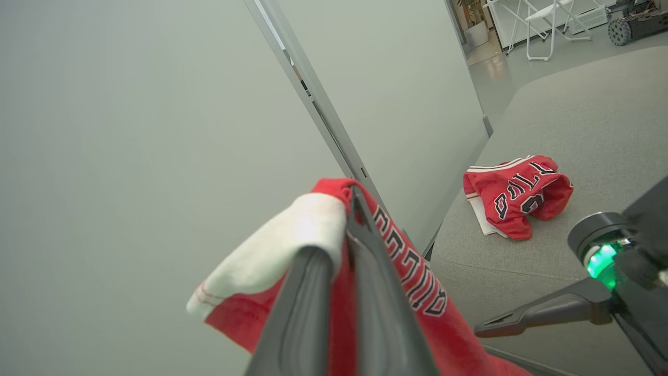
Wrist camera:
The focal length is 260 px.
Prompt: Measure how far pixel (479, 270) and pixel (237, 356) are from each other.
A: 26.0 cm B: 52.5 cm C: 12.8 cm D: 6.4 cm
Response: B: 52.5 cm

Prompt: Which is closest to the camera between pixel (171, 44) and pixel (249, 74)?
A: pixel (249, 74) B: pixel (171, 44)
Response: B: pixel (171, 44)

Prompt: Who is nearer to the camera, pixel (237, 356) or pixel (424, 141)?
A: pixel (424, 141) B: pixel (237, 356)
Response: B: pixel (237, 356)

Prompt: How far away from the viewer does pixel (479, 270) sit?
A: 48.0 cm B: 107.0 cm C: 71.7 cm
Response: A: 48.0 cm

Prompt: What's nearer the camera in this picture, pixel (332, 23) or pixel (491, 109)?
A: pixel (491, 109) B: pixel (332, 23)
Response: B: pixel (332, 23)

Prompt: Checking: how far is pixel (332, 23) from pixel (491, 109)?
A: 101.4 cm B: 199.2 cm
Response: B: 199.2 cm

